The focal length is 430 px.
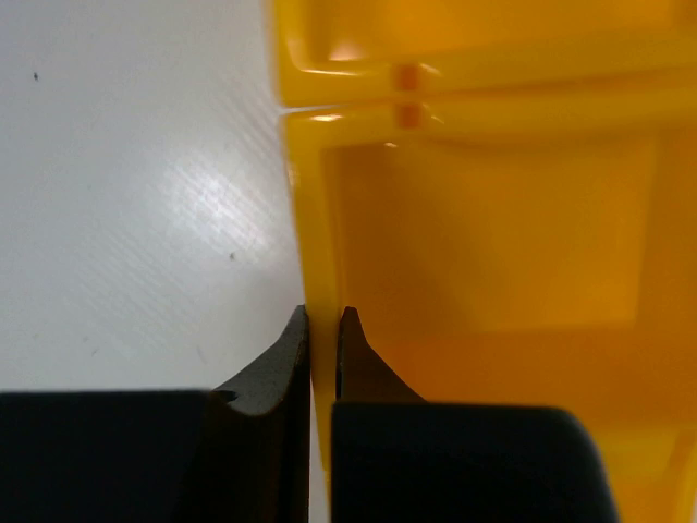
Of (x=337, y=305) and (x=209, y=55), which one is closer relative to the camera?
(x=337, y=305)

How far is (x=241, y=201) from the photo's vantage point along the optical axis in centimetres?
19.9

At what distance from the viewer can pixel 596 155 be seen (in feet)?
0.597

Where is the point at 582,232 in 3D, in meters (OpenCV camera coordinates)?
(0.107, -0.014, 0.193)

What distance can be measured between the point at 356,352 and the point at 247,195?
4.73 inches

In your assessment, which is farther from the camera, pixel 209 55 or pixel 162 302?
pixel 162 302

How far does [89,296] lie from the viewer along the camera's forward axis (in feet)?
0.701

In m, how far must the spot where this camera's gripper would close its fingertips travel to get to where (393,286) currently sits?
0.061

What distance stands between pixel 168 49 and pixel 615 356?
0.786ft

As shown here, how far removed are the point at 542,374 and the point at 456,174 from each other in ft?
0.317

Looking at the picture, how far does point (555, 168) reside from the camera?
0.606 ft

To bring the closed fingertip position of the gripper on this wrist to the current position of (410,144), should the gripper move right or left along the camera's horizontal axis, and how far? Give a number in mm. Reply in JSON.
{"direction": "right", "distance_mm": 33}

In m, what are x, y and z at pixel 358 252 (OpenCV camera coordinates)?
(0.005, -0.006, 0.199)

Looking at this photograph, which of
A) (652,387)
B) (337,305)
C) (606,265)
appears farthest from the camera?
(606,265)

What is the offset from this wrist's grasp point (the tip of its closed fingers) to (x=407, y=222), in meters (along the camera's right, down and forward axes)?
(0.034, -0.036, 0.045)

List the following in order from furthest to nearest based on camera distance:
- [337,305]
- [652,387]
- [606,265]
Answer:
[606,265] > [652,387] > [337,305]

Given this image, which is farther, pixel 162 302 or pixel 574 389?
pixel 162 302

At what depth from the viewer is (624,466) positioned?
16.9cm

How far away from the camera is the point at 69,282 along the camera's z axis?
0.212 metres

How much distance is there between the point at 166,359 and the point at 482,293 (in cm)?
16.5

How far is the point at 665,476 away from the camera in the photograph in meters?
0.170

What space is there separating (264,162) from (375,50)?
0.221ft

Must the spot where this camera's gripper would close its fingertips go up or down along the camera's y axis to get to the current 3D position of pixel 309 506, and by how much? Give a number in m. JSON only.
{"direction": "down", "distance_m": 0.032}

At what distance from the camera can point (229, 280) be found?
8.27 inches

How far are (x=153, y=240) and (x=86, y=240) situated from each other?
3.3cm

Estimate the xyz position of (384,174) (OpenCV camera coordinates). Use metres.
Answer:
(0.017, -0.039, 0.188)

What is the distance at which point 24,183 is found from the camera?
7.80 inches
